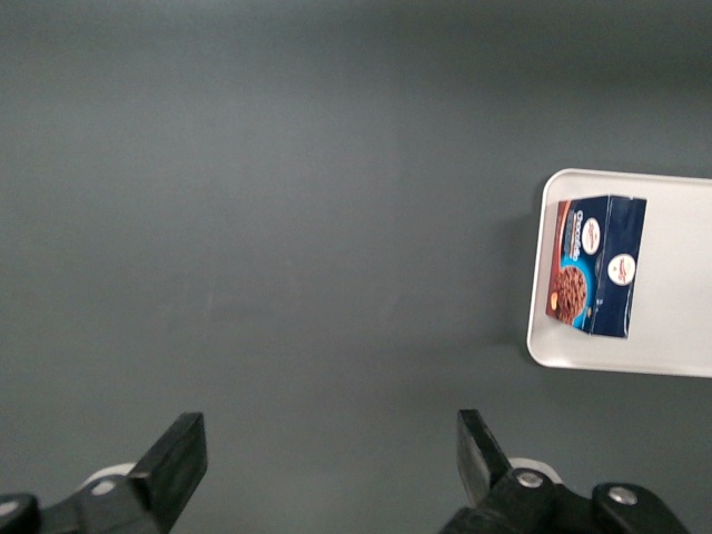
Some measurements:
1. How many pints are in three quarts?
There are six pints in three quarts.
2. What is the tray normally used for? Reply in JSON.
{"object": "tray", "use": "holding or carrying items"}
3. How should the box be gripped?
Grip it gently across its narrower sides so the cardboard isn't crushed.
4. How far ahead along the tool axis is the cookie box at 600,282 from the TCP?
30.0 cm
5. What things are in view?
A dark blue box with a cookie picture, a white tray, a plain grey surface and two black gripper fingers.
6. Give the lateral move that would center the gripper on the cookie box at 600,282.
right by 27.3 cm
